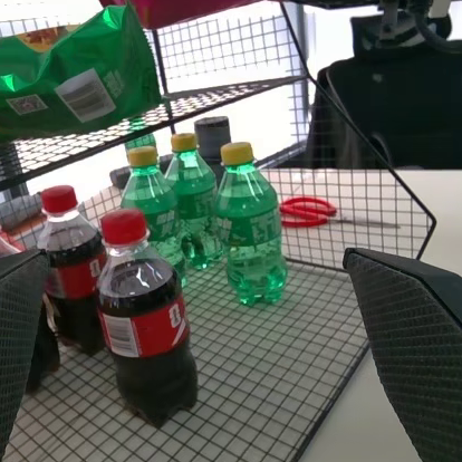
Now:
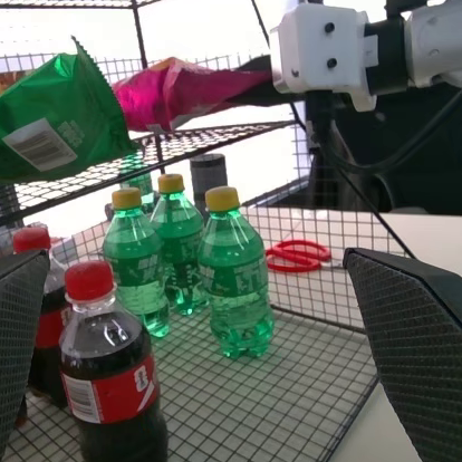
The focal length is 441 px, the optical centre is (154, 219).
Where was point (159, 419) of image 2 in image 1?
[188, 355]
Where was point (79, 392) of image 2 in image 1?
[119, 329]
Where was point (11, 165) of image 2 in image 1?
[57, 116]
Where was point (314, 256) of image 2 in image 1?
[320, 211]
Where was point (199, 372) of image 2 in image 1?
[218, 318]
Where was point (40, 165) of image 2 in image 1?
[83, 116]
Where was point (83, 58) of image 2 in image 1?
[128, 11]
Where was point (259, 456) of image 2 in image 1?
[281, 386]
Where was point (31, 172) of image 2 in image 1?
[73, 123]
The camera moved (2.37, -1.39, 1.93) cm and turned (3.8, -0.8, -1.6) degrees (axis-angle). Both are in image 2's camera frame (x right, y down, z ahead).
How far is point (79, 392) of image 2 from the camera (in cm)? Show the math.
Same point in image 1: (119, 329)
Lens distortion: small
Corrected for the turn = (119, 329) rotated by (-3.8, 0.8, 1.6) degrees = (121, 360)
Shift in x = 121 − 79 = 42 px
Pixels from centre = 121 − 154 = -33 px
Depth = (focal length × move right − pixels from centre × move ahead) / shift = (441 × 2.37 − (-33) × 1.93) / 42 = (1045.17 − (-63.69)) / 42 = 1108.86 / 42 = 26.4 cm
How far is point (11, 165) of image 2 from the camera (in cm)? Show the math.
Same point in image 1: (57, 116)
Lens distortion: small
Corrected for the turn = (57, 116) rotated by (-3.8, 0.8, 1.6) degrees = (67, 144)
Shift in x = 67 − 11 = 56 px
Pixels from centre = 67 − 154 = -87 px
Depth = (focal length × move right − pixels from centre × move ahead) / shift = (441 × 2.37 − (-87) × 1.93) / 56 = (1045.17 − (-167.91)) / 56 = 1213.08 / 56 = 21.7 cm
